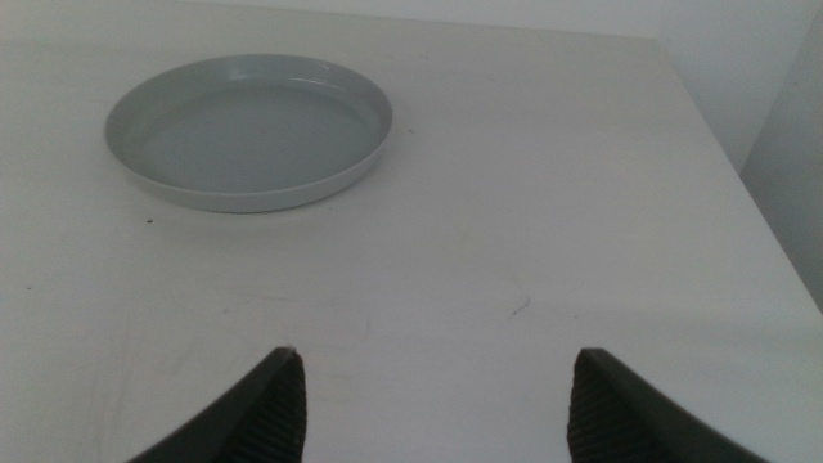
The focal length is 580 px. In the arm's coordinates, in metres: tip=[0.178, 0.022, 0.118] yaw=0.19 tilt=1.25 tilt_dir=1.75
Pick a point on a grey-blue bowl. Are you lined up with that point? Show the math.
Grey-blue bowl: at (248, 129)
Going straight down, the gripper lands: below the image
Gap right in the image ≈ -0.120 m
Gap up in the image ≈ 0.294 m
Image right, in the arm's axes = (cos(yaw), sin(yaw)) = (cos(0.19), sin(0.19)) = (0.982, 0.189)
Image up, in the arm's axes = (-sin(yaw), cos(yaw)) = (-0.189, 0.982)
Move = gap right · image right + gap up · image up = -0.120 · (0.982, 0.189) + 0.294 · (-0.189, 0.982) = (-0.173, 0.266) m
Goal = tip + move = (0.178, 0.022) + (-0.173, 0.266) = (0.005, 0.288) m
Distance to move = √((-0.173)² + 0.266²) = 0.317 m
Lined up (within 0.02 m)? 0.317 ≥ 0.02, so no
